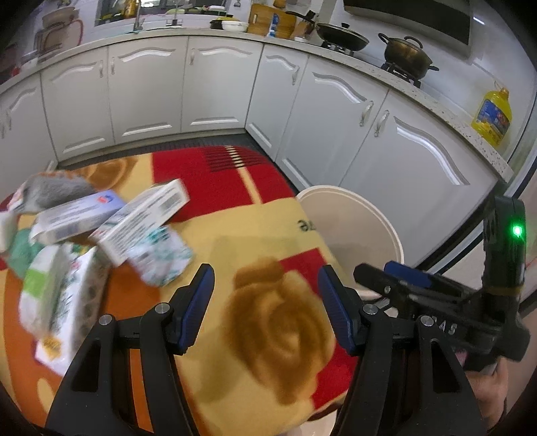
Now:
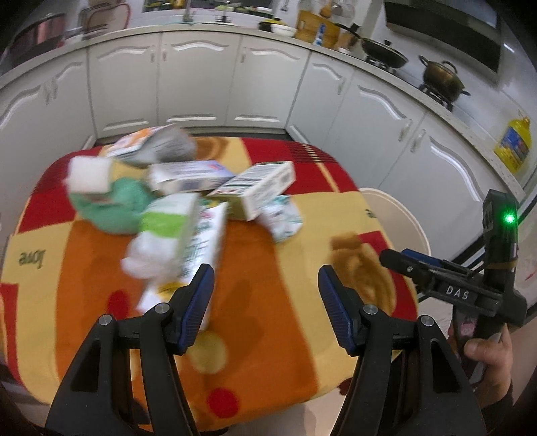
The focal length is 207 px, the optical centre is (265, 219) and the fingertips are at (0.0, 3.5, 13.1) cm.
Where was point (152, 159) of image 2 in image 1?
[37, 208]
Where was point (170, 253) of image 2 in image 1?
[35, 314]
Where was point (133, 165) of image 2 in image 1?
[31, 214]
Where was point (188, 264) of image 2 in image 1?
[59, 320]
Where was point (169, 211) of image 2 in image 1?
[36, 268]
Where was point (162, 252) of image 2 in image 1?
[30, 313]
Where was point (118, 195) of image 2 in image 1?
[16, 250]
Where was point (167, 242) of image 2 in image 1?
[34, 303]
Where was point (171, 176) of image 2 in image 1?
[46, 226]
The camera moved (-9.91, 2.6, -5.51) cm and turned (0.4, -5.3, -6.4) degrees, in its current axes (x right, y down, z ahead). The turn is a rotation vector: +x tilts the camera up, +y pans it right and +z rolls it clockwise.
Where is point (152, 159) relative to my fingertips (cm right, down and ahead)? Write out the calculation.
Match in image 1: (37, 208)
Lens distortion: too large to triangulate
Depth ~ 18.1 cm
Right of the camera ~ -11.5 cm
Down from the camera ~ -6.1 cm
Offset = (right, down, depth) - fingertips = (-11.5, -6.1, 18.1) - (0.0, 3.5, 13.1) = (-11.5, -9.6, 5.0) cm
If I closed now, would that point be between the fingertips? no
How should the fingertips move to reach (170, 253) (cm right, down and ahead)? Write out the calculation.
Match in image 1: (35, 314)
Lens distortion: too large to triangulate
Depth ~ 13.0 cm
Right of the camera ~ -6.5 cm
Down from the camera ~ 2.3 cm
Offset = (right, down, depth) - fingertips = (-6.5, 2.3, 13.0) - (0.0, 3.5, 13.1) = (-6.5, -1.2, -0.1) cm
If I closed now, would that point be between the fingertips? no
